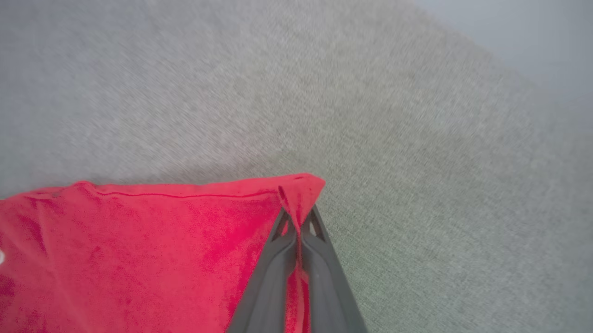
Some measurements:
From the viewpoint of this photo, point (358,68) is 6.3 inches away.
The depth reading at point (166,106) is 6.5 inches.
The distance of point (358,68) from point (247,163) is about 4.0 inches.
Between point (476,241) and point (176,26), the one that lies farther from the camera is point (176,26).
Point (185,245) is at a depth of 5.5 inches.
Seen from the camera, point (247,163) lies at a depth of 6.1 inches.
